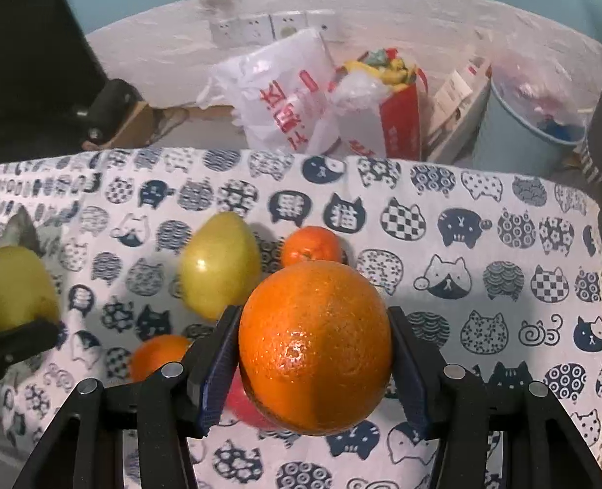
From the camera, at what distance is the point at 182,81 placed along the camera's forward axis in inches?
31.70

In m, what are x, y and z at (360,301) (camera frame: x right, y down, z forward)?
(0.018, 0.017, 0.089)

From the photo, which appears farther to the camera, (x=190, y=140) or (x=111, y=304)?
(x=190, y=140)

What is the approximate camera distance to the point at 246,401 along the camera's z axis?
160mm

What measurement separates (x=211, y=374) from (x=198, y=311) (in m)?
0.144

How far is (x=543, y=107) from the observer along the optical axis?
0.373m

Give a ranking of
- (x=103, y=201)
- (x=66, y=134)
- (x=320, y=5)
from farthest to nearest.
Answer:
(x=66, y=134) → (x=320, y=5) → (x=103, y=201)

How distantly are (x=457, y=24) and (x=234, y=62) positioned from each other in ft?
1.704

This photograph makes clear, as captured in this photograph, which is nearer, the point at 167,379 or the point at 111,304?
the point at 167,379

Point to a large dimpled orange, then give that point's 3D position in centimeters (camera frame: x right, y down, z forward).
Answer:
[316,347], at (0.4, 2.8, 8.0)

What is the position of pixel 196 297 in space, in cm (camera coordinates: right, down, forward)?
(-7.5, 3.7, 20.4)

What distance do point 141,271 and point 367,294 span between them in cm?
24.9

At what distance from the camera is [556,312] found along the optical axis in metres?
0.183

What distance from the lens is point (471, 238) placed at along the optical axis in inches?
8.91

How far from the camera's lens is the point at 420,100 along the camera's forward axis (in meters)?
0.535

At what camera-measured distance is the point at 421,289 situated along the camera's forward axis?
8.99 inches

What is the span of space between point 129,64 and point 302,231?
38.51 inches

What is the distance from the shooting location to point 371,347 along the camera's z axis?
0.084m
